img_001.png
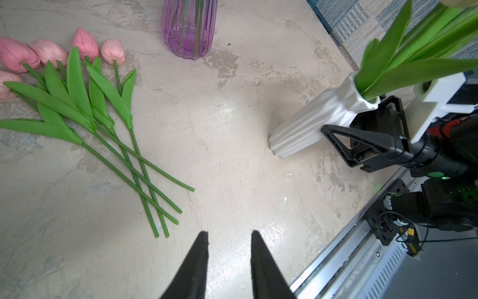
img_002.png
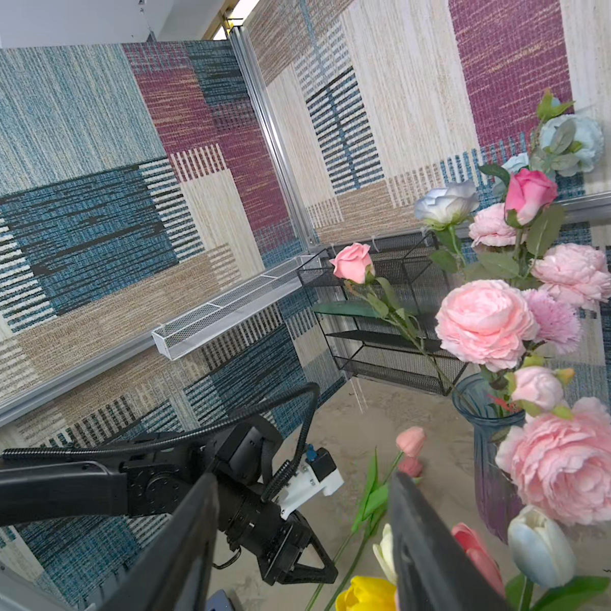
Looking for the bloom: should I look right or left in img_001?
left
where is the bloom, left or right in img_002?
right
